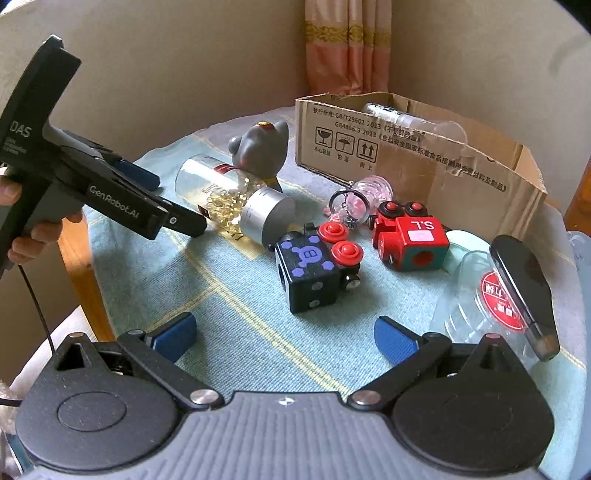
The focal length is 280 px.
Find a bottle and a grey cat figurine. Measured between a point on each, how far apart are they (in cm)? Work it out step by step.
Bottle: at (235, 199), depth ≈ 18.7 cm
Grey cat figurine: at (259, 152), depth ≈ 19.8 cm
Offset in the image plane ≈ 4.1 cm
Depth offset = 19.8 - 18.7 = 1.1 cm
Total distance = √(offset in the image plane² + depth offset²) = √(4.1² + 1.1²) = 4.2 cm
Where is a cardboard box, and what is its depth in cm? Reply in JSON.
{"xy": [485, 187], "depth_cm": 17.2}
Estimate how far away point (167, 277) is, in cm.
17.8
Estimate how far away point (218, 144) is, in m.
0.348
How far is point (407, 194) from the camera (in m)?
0.227
